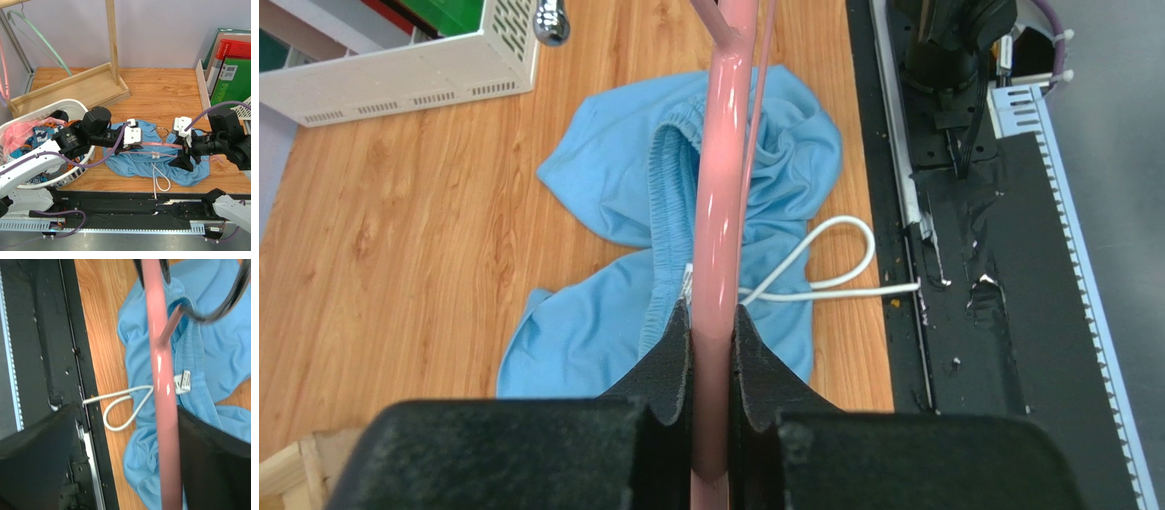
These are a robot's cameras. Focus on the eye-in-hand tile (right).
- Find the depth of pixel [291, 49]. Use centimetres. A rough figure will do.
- 50 cm.
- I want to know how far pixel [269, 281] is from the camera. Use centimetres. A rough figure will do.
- 53 cm.
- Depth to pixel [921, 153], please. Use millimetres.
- 406 mm.
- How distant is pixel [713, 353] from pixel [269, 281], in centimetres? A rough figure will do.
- 68 cm.
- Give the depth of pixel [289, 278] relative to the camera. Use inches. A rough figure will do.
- 21 in.
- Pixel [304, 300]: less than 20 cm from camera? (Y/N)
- N.
